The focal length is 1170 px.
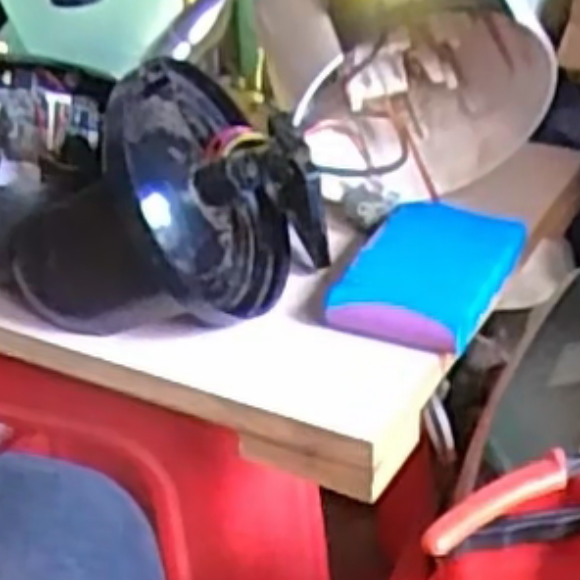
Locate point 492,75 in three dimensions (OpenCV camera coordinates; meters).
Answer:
(0.115, -0.123, 0.683)

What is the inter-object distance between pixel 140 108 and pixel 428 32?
171 millimetres

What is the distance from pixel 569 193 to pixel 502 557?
0.272 metres

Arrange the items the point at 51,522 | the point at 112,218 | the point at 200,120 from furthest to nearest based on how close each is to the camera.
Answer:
the point at 200,120, the point at 112,218, the point at 51,522

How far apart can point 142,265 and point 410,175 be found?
181mm

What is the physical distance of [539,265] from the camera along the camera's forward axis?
118.2 centimetres

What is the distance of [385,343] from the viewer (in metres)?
0.555

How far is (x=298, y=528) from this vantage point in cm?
65.5

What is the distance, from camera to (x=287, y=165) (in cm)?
59.1

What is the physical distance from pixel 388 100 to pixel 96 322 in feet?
0.714

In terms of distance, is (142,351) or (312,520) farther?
(312,520)

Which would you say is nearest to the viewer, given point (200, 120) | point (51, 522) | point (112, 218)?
point (51, 522)

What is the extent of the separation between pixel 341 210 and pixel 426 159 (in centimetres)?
7.1

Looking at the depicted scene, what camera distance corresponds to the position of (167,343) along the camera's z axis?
0.560 metres

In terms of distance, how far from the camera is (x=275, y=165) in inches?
23.79

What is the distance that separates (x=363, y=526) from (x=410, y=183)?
53.5cm

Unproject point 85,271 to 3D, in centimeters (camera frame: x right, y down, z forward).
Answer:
(-9.7, -0.9, 54.8)

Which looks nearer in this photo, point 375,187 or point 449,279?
point 449,279

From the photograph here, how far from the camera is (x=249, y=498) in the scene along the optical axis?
2.053 feet

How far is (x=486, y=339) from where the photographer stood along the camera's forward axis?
4.065 feet

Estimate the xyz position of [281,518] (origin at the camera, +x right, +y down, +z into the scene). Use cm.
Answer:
(-0.5, 12.7, 64.4)

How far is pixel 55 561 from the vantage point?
1.387 feet

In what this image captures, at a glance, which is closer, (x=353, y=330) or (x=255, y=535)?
(x=353, y=330)
